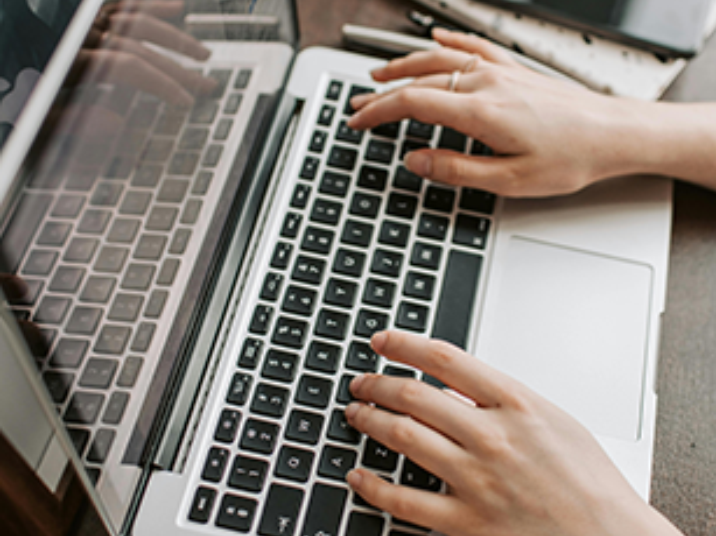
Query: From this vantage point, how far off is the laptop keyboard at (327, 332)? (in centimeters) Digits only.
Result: 54.6
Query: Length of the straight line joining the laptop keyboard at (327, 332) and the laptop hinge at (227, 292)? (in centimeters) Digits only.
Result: 5.6
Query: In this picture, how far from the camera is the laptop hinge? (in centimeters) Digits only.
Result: 55.5
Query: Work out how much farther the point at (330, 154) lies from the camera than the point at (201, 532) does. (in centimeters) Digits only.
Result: 11.9
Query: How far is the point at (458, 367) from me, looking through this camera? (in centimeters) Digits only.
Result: 52.0
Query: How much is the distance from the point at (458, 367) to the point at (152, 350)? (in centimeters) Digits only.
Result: 14.2
